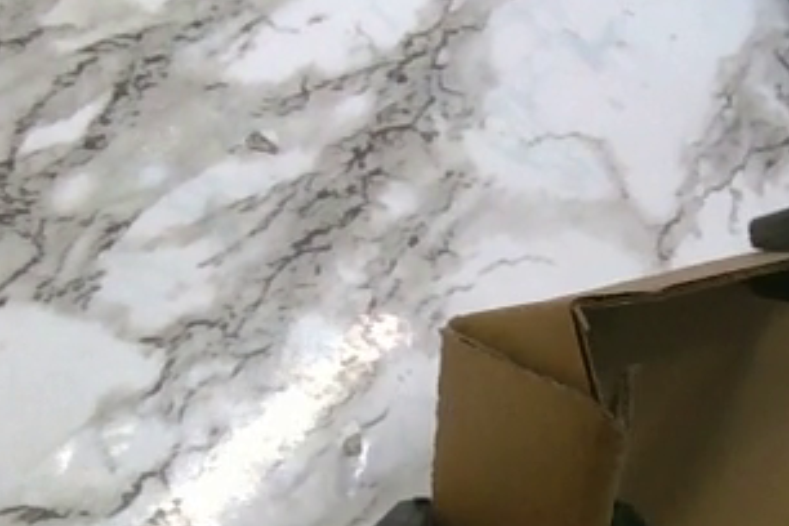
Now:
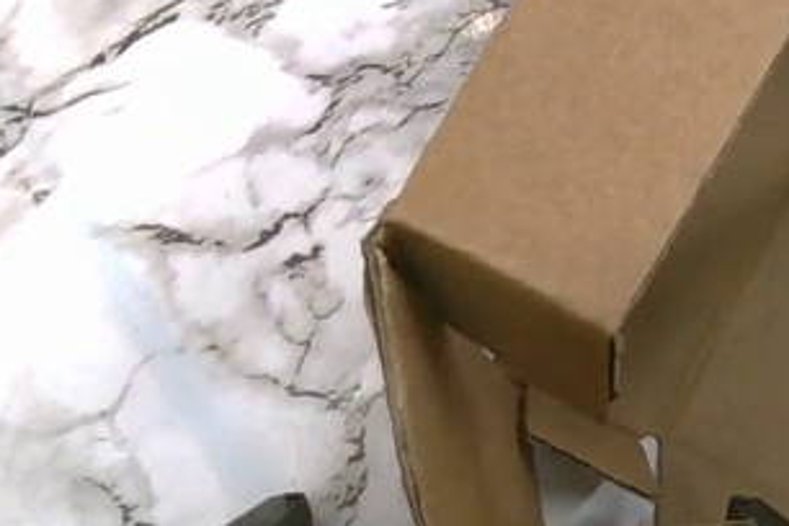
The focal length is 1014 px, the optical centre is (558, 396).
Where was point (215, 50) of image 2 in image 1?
[50, 329]
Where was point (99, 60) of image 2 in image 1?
out of view
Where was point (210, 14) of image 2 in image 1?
[37, 293]
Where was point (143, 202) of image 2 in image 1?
[2, 486]
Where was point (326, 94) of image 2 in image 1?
[160, 355]
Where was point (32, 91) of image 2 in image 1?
out of view
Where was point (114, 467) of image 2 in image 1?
out of view
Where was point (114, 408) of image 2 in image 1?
out of view
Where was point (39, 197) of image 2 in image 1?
out of view
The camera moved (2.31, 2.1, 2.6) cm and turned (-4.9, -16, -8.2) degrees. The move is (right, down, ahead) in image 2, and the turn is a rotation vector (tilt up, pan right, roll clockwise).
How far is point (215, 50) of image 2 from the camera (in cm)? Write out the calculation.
Same point in image 1: (50, 329)
Lens distortion: small
With the camera's turn undone = (50, 329) rotated by (4.9, 16, 8.2) degrees = (383, 204)
Disparity in x = 383 - 215 = 168 px
Pixels from centre = 383 - 558 = -175 px
Depth = (focal length × move right - pixels from centre × move ahead) / disparity = (1014 × 2.31 - (-175) × 2.6) / 168 = (2342.34 - (-455)) / 168 = 2797.34 / 168 = 16.7 cm
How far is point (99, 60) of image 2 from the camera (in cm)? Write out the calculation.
Same point in image 1: out of view, so can't triangulate
Depth by eye ≈ 16.5 cm
